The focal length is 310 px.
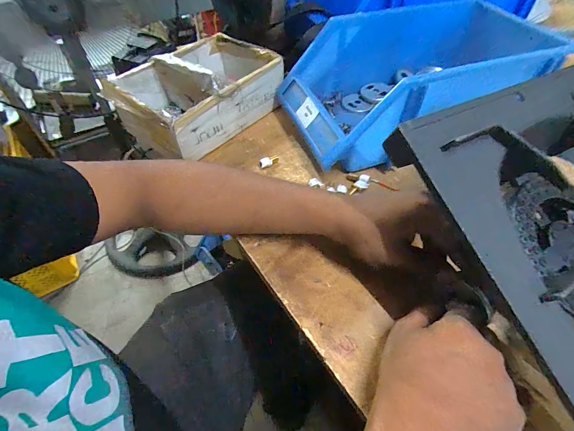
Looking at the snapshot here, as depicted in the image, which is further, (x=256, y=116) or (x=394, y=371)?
(x=256, y=116)

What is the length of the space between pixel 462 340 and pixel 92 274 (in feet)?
4.458

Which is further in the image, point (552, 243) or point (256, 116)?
point (256, 116)

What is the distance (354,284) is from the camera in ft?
1.036

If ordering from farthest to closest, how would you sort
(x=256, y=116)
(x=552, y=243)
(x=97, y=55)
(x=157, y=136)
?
(x=97, y=55), (x=256, y=116), (x=157, y=136), (x=552, y=243)

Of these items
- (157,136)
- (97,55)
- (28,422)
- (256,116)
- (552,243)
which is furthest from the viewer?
(97,55)

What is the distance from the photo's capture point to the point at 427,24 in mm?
463

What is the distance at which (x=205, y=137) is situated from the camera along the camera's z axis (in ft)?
1.367

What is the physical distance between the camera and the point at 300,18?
53.9cm

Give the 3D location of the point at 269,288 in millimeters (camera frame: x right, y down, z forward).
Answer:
(-18, 75, 317)

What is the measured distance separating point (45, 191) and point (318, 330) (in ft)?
0.903

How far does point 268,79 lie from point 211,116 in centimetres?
11.3

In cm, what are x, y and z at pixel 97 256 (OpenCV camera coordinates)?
(-78.5, 16.8, 127.9)

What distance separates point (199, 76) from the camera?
0.410m

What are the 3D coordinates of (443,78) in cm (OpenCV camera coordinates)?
(16.6, -14.6, 32.7)

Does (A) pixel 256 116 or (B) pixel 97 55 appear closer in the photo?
(A) pixel 256 116

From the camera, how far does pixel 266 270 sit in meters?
0.329

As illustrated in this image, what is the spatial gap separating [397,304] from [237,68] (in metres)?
0.446

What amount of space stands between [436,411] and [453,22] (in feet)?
1.695

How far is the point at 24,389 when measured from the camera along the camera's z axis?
0.673 ft

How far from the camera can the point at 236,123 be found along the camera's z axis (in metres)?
0.452

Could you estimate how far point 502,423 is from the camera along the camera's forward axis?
0.662ft

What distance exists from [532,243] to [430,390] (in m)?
0.160
